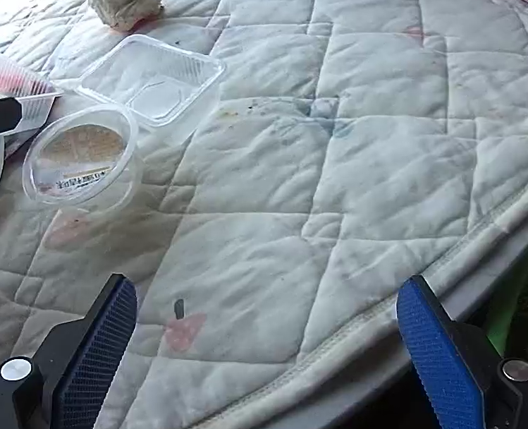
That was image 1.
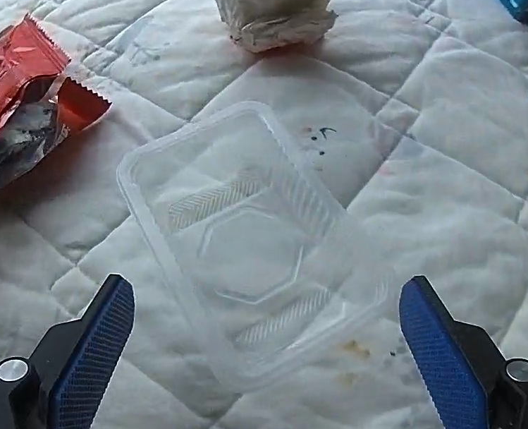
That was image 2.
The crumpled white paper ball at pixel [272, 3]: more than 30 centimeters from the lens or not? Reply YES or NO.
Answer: NO
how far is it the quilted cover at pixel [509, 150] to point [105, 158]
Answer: 18.1 centimeters
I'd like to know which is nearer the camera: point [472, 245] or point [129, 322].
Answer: point [129, 322]
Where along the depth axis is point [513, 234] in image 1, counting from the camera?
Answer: 18.5 centimeters
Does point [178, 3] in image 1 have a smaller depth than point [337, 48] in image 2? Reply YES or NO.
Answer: NO
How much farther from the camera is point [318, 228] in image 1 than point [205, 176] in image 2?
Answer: 2.7 centimeters
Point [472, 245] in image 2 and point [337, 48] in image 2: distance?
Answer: 11.5 centimeters
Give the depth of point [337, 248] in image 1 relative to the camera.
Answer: 19.2 centimeters
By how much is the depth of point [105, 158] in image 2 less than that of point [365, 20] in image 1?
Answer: 9.6 centimeters
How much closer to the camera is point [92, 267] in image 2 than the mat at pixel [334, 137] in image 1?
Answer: 6.8 centimeters
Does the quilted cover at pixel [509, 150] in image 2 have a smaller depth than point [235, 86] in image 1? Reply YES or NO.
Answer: YES
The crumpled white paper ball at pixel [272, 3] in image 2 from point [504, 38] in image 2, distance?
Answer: 14.1 centimeters
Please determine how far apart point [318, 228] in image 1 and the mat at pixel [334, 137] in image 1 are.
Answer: 5.5 centimeters
